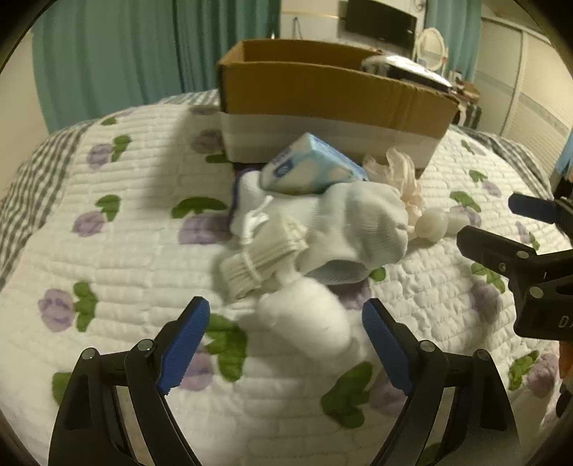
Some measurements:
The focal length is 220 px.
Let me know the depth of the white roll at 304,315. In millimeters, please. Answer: 100 millimeters.
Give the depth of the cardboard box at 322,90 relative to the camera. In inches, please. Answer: 4.9 inches.
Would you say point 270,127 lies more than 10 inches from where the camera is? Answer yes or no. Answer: No.
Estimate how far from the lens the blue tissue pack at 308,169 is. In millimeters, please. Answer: 133 millimeters.
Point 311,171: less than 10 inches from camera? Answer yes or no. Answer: Yes.
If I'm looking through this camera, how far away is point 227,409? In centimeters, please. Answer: 9.8 centimeters.
